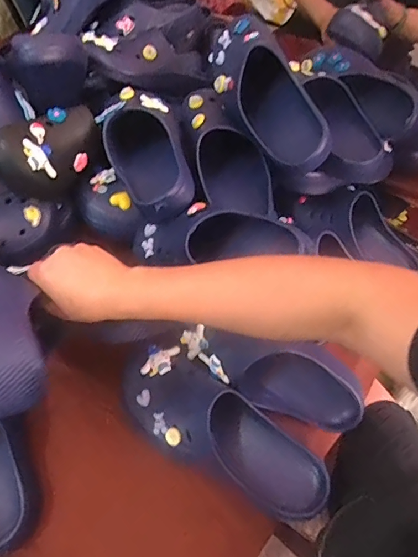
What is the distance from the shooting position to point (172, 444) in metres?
0.526

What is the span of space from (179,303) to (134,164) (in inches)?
14.16

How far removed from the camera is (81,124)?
0.642m

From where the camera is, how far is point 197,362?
0.573 metres

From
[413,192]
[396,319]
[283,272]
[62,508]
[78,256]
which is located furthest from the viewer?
[413,192]

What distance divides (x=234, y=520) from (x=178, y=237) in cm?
37.6

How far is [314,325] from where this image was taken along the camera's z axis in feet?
1.231

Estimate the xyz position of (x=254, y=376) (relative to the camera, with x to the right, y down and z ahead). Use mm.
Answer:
(61, 133, 584)

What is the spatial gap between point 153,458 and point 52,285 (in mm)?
304

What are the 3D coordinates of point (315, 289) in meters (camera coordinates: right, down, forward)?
(0.091, 0.010, 0.366)

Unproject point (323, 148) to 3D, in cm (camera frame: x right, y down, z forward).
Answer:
(15.3, -17.3, 57.7)

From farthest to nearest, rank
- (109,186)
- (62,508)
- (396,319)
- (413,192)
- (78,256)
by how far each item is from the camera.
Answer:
(413,192) > (109,186) > (62,508) > (78,256) > (396,319)

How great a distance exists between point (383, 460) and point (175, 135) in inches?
21.53

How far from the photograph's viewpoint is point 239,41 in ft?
2.096

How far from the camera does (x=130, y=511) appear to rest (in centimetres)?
55.9

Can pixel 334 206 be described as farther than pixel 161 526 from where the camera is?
Yes

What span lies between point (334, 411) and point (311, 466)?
0.245ft

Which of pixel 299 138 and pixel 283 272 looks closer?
pixel 283 272

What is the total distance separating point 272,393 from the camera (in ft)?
1.905

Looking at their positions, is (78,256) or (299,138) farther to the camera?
(299,138)

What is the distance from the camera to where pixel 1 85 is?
710mm

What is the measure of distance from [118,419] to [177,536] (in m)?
0.167

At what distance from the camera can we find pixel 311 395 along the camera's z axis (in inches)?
22.35
